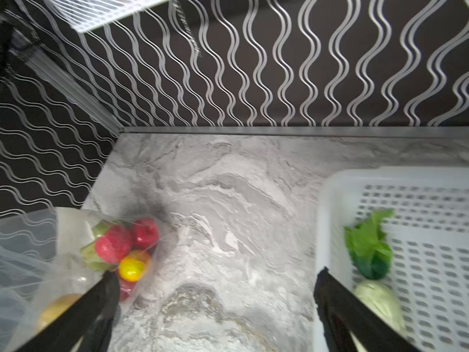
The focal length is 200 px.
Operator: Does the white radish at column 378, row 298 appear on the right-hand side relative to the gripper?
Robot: yes
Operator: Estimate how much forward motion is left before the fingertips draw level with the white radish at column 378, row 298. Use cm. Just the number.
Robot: 7.2
